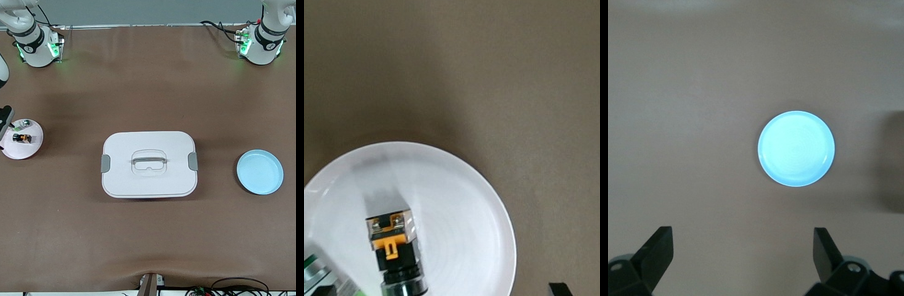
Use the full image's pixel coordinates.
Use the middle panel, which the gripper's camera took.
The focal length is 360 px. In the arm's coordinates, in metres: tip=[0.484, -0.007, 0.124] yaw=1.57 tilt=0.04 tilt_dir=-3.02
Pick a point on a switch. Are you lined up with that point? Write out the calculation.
Switch: at (394, 256)
Going straight down, the gripper lands at: (452, 223)
Gap right in the picture ≈ -0.041 m
Gap up in the picture ≈ -0.015 m
Picture right, in the arm's axes = (cos(yaw), sin(yaw)) = (cos(1.57), sin(1.57)) = (0.001, 1.000)
Picture up, in the arm's axes = (-sin(yaw), cos(yaw)) = (-1.000, 0.001)
Move = gap right · picture right + gap up · picture up = -0.041 · (0.001, 1.000) + (-0.015) · (-1.000, 0.001) = (0.015, -0.041) m
New position = tip + move = (0.484, -0.007) + (0.015, -0.041) = (0.499, -0.048) m
Distance to move = √(0.015² + (-0.041)²) = 0.044 m
Lined up (within 0.02 m)? 0.044 ≥ 0.02, so no
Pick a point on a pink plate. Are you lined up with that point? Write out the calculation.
Pink plate: at (455, 260)
Going straight down, the gripper lands at: (452, 223)
Gap right in the picture ≈ 0.002 m
Gap up in the picture ≈ -0.032 m
Picture right, in the arm's axes = (cos(yaw), sin(yaw)) = (cos(1.57), sin(1.57)) = (0.001, 1.000)
Picture up, in the arm's axes = (-sin(yaw), cos(yaw)) = (-1.000, 0.001)
Move = gap right · picture right + gap up · picture up = 0.002 · (0.001, 1.000) + (-0.032) · (-1.000, 0.001) = (0.032, 0.002) m
New position = tip + move = (0.484, -0.007) + (0.032, 0.002) = (0.516, -0.005) m
Distance to move = √(0.032² + 0.002²) = 0.032 m
Lined up (within 0.02 m)? 0.032 ≥ 0.02, so no
